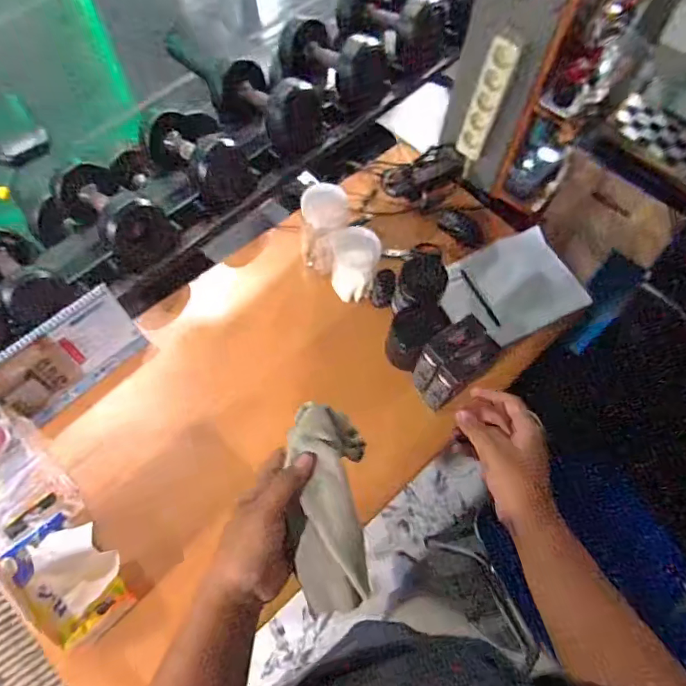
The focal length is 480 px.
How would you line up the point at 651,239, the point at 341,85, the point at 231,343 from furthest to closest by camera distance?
the point at 651,239 > the point at 341,85 > the point at 231,343

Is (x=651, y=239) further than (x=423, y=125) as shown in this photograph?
No

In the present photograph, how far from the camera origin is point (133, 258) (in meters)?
0.981

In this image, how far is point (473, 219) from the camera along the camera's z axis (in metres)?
1.210

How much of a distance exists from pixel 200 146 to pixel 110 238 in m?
0.269

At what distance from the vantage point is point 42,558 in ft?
2.175

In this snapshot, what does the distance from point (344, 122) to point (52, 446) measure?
98.9 cm

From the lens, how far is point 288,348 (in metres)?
1.100

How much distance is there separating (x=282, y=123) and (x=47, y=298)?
62.5 centimetres

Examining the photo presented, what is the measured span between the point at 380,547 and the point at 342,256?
3.519ft

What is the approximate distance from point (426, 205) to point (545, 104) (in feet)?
1.020

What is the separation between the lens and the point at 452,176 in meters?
1.268

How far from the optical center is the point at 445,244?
1.194 meters

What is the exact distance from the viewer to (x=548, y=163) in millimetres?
1240

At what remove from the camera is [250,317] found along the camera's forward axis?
3.667 feet

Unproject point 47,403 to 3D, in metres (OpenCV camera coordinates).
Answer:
(-0.540, 0.113, 0.872)

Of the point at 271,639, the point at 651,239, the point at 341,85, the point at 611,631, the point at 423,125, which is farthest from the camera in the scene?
the point at 423,125

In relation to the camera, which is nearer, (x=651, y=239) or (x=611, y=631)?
(x=611, y=631)

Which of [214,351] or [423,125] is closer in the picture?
[214,351]

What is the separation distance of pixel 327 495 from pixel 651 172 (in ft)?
8.621

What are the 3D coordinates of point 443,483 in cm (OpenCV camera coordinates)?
(35.1, 49.8, 164.4)

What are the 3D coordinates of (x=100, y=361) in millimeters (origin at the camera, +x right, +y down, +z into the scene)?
(-461, 39, 915)

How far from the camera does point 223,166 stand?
1.072 metres
